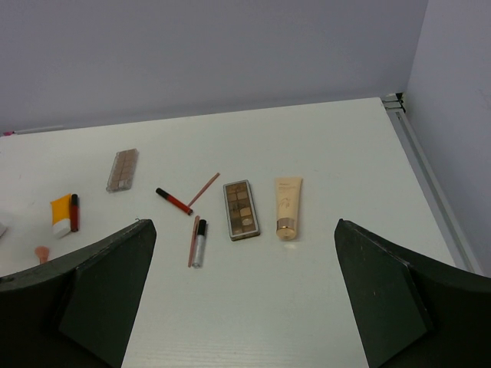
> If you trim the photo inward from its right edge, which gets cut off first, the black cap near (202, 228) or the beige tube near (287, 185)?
the beige tube
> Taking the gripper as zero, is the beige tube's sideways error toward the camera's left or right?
right
